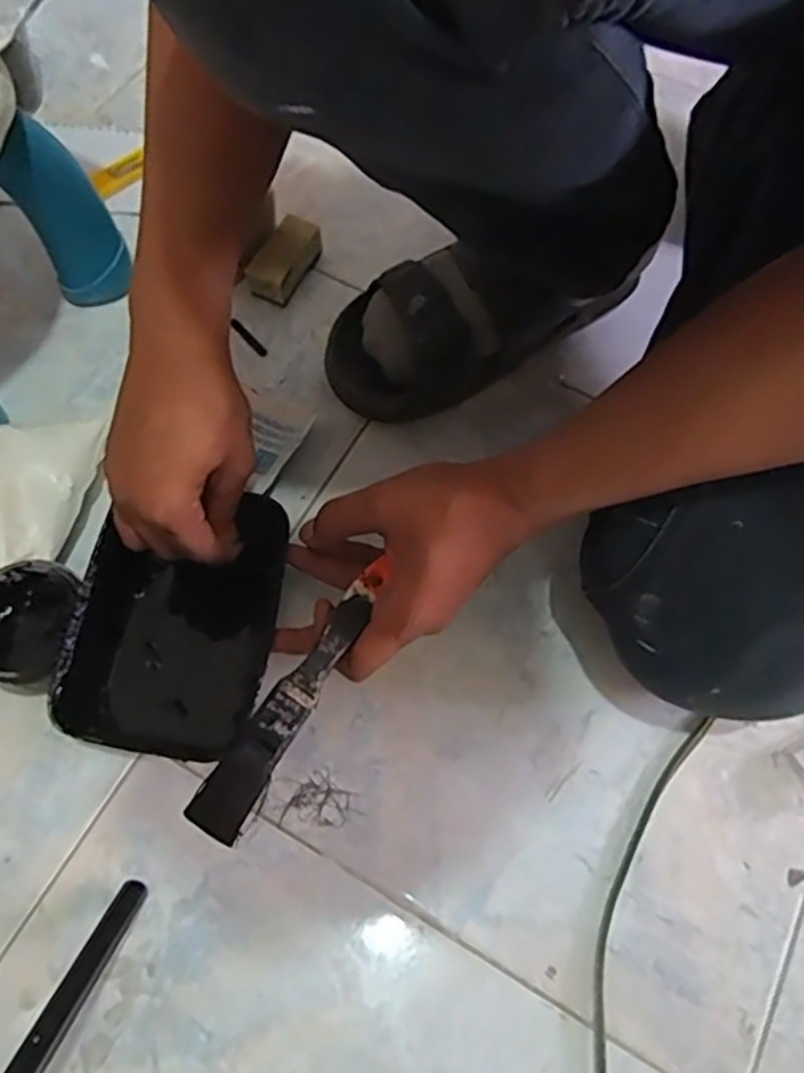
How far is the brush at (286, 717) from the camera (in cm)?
40.5
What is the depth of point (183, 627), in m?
0.467
